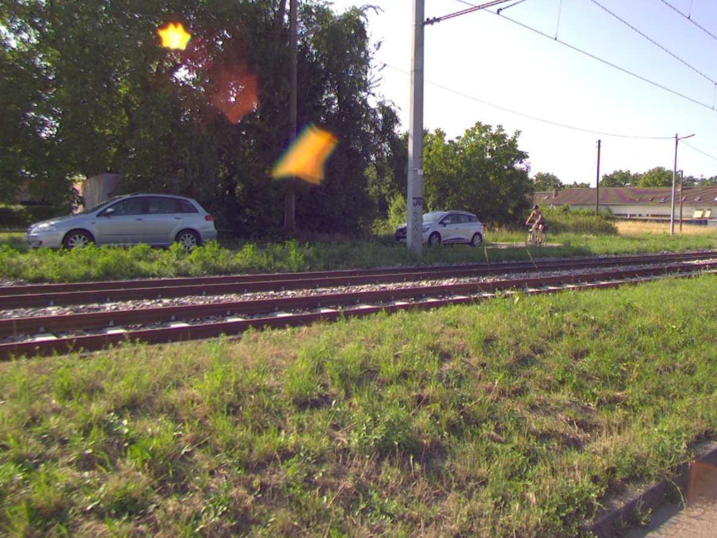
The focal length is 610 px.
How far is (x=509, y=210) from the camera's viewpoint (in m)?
52.8

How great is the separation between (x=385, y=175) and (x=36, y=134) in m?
13.1

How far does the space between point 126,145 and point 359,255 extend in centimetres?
1143

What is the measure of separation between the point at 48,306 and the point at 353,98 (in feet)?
54.4

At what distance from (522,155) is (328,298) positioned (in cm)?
4098

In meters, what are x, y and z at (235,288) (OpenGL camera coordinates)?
(-1.79, -0.27, -8.98)

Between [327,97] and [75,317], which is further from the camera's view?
[327,97]

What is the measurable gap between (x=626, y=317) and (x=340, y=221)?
17.7 metres

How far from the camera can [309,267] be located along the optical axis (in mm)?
12731

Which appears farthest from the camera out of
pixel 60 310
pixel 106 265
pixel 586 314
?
pixel 106 265

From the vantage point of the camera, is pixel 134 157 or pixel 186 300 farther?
pixel 134 157

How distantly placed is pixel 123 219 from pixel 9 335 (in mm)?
10381

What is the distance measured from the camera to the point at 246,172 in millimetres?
23071

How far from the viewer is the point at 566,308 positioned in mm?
5990

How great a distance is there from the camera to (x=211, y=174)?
782 inches

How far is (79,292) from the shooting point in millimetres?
8992

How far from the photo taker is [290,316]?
23.5 ft

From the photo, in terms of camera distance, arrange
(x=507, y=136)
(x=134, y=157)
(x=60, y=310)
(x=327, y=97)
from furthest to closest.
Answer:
1. (x=507, y=136)
2. (x=327, y=97)
3. (x=134, y=157)
4. (x=60, y=310)

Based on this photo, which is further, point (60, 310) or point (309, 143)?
point (309, 143)

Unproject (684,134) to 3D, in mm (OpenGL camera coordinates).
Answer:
(25006, 9849, -44977)

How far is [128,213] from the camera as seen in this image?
56.4ft

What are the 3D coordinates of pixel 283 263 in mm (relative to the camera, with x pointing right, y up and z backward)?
(-1528, 122, -12580)

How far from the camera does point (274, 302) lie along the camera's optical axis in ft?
24.8
